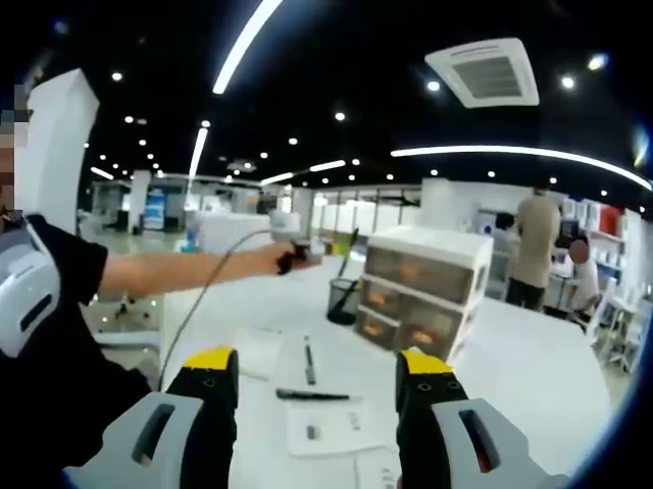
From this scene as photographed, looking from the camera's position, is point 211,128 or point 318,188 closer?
point 211,128

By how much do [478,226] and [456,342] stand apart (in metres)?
4.916

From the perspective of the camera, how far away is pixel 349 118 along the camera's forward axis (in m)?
2.945

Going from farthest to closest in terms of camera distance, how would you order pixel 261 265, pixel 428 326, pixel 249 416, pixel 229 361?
pixel 261 265
pixel 428 326
pixel 249 416
pixel 229 361

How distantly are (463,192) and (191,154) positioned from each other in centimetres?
662.2

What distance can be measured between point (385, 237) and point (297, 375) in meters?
0.282

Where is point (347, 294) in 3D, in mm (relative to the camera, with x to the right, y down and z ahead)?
(62, 98, 493)

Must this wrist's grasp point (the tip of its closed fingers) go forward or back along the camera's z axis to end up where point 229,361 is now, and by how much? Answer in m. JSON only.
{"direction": "back", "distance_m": 0.038}

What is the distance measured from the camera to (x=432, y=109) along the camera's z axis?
2172 mm

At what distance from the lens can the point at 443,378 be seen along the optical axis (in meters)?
0.073

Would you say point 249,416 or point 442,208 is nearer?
point 249,416

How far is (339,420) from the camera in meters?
0.204

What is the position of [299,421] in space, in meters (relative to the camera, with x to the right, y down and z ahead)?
(-0.025, 0.200, 0.199)

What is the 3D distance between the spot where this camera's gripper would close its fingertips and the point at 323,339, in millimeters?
318

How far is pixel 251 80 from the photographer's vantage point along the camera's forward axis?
6.635 feet

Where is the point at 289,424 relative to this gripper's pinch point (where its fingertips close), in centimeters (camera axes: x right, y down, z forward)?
(-4.8, 14.5, 6.4)

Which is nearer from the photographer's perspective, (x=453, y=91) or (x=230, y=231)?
(x=230, y=231)

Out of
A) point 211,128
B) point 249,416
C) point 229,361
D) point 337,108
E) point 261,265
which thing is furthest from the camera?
point 211,128

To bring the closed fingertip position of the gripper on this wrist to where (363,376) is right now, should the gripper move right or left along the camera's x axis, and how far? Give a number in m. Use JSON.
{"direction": "right", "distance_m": 0.059}

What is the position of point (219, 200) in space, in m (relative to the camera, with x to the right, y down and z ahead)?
(-2.509, -1.307, 4.877)

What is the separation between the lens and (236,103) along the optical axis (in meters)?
2.548

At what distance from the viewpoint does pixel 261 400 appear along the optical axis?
0.233 metres

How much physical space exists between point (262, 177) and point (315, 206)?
149.1cm

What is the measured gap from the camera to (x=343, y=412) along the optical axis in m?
0.218

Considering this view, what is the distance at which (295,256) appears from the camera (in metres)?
0.458

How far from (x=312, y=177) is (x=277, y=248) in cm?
478.3

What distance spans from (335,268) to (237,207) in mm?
4489
